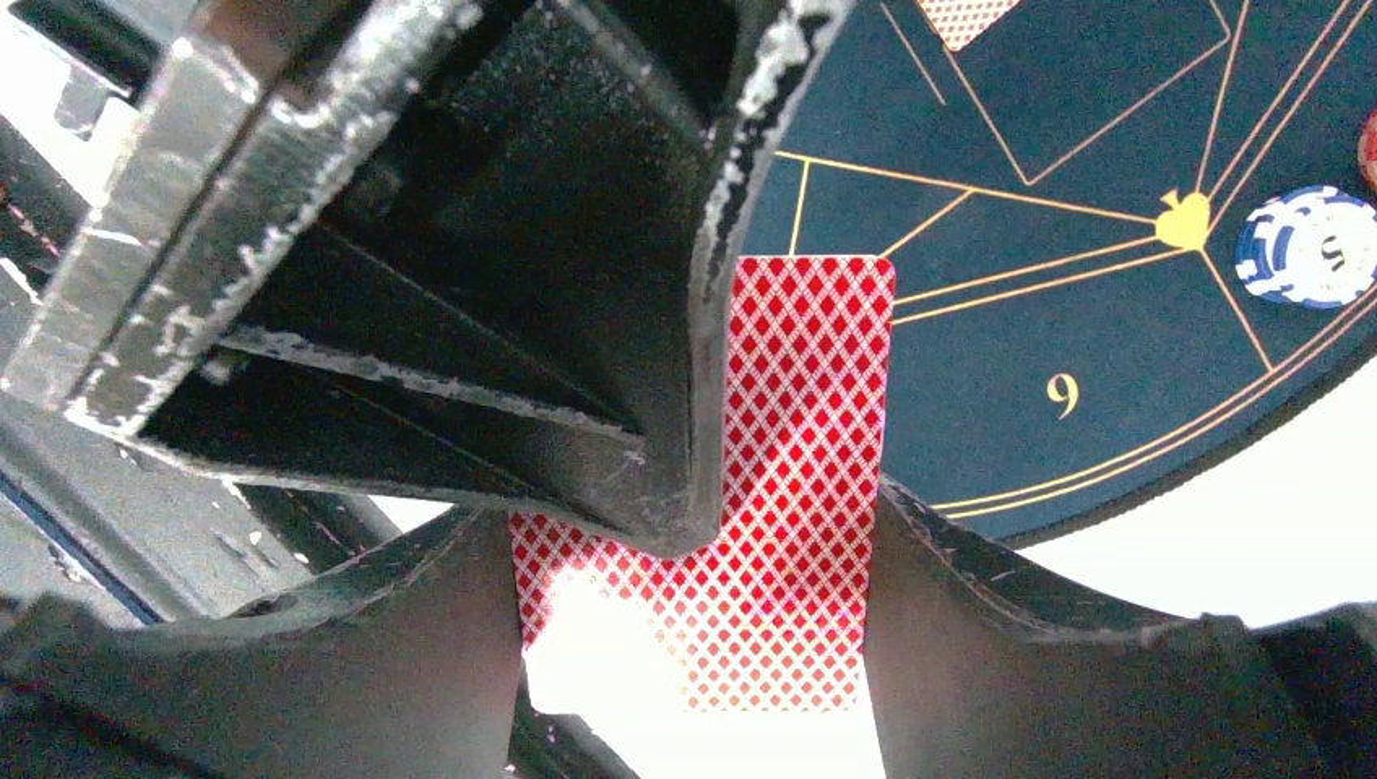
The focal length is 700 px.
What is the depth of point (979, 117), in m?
0.25
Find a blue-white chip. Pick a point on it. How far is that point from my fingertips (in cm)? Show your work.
Where the fingertips would meet: pixel (690, 474), depth ≈ 14.9 cm
Blue-white chip: pixel (1307, 239), depth ≈ 24.9 cm
Forward = object depth − fingertip depth = 24.9 − 14.9 = 10.0 cm
Right of the fingertips ≈ 22.2 cm
Down from the fingertips ≈ -7.2 cm
Straight-line distance = √(forward² + right² + down²) = √(10.0² + 22.2² + (-7.2)²) = 25.4 cm
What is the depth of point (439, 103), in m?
0.06
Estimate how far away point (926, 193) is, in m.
0.25
